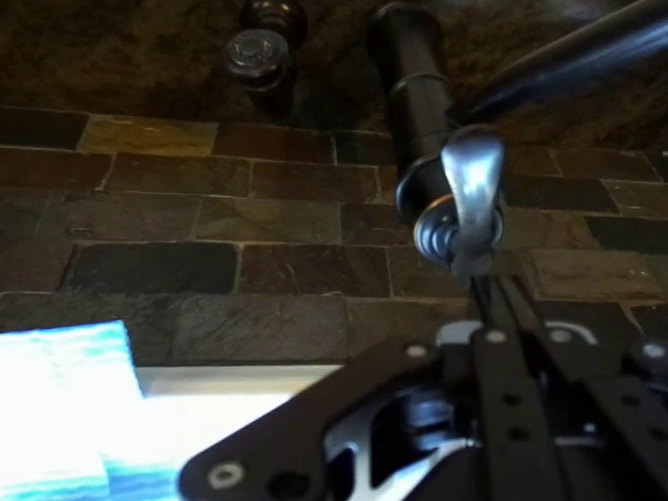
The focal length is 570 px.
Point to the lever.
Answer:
[474, 184]

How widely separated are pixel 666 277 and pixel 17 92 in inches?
20.54

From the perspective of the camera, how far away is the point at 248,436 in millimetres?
96

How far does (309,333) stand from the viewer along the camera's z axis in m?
0.348

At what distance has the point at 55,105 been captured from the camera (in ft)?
1.578

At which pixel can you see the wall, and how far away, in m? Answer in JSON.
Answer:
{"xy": [263, 330], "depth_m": 0.347}

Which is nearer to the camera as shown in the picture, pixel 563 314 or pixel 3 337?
pixel 3 337

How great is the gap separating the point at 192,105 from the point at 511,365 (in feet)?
1.398

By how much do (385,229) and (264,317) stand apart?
11.8cm

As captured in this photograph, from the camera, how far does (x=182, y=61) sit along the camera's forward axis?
45.3 cm

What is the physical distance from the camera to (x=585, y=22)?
0.437m

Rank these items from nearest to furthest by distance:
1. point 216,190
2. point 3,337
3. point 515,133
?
point 3,337
point 216,190
point 515,133

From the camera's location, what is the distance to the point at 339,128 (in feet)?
1.646

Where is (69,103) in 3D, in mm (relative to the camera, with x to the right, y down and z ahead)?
(-211, -118, 480)

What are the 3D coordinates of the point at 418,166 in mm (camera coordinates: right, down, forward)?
(44, -43, 289)

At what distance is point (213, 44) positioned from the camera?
0.443 metres

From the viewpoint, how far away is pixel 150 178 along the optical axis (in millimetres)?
436

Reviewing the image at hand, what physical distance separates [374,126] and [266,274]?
0.193 metres

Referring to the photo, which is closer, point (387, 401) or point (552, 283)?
point (387, 401)
